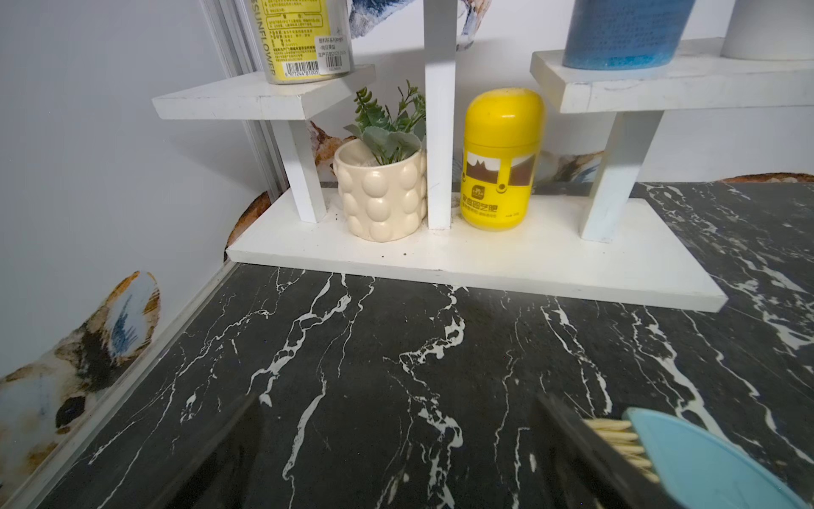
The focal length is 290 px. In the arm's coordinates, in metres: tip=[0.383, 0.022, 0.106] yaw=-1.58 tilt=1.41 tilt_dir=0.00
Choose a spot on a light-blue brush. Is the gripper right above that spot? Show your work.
Light-blue brush: at (708, 474)
Where the gripper would land: (410, 507)
Error right in the image ≈ 0.158 m
Error up in the image ≈ 0.007 m
Image right, in the arm's axes = (cos(yaw), sin(yaw)) = (cos(-1.58), sin(-1.58)) = (-0.009, -1.000)
Image up, in the arm's axes = (-sin(yaw), cos(yaw)) = (1.000, -0.009)
Move = error right · image right + error up · image up = 0.158 · (-0.009, -1.000) + 0.007 · (1.000, -0.009) = (0.006, -0.158) m
Target = tip + move = (0.383, 0.022) + (0.006, -0.158) = (0.389, -0.136) m
Distance to move = √(0.006² + (-0.158)²) = 0.158 m
Lined up (within 0.02 m)? 0.158 ≥ 0.02, so no
